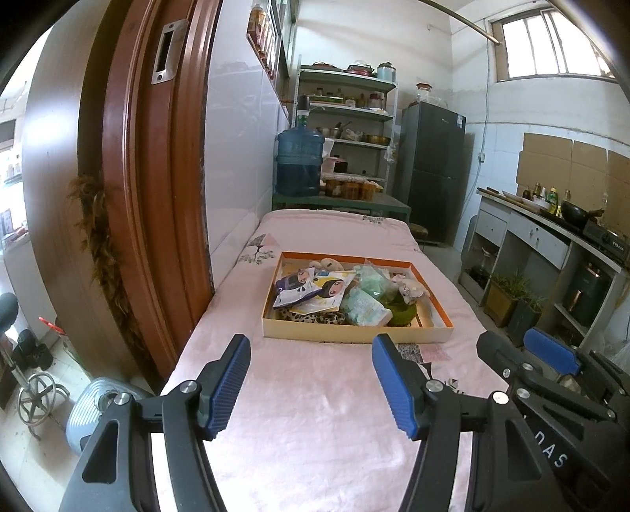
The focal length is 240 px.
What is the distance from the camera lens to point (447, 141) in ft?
6.17

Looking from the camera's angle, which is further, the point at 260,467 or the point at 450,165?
the point at 450,165

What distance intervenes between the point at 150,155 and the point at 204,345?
275mm

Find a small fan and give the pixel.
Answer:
[99,406]

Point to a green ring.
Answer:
(404, 313)

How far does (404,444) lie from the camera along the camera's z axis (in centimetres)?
20.1

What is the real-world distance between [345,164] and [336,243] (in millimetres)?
1909

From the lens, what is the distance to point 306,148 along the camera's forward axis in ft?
4.00

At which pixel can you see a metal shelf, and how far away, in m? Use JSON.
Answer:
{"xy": [347, 112], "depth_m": 2.050}

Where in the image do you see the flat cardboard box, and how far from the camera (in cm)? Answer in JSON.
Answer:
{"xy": [354, 335], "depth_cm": 33.6}

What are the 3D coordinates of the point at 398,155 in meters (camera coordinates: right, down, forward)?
(0.928, -1.292, 2.274)

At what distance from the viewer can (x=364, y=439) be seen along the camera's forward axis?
8.21 inches

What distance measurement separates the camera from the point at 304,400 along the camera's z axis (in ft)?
0.83

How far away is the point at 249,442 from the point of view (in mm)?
196

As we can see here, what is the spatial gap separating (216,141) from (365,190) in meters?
1.11

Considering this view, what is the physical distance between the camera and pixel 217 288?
17.55 inches

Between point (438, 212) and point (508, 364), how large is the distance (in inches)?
102.88

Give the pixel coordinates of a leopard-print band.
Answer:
[311,316]

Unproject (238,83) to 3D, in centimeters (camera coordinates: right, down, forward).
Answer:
(-16.6, -42.9, 39.5)

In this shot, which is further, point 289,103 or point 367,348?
point 289,103

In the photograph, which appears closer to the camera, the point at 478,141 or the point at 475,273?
the point at 475,273

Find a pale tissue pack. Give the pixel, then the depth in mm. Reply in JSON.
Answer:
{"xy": [364, 309], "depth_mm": 358}

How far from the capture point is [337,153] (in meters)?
2.32
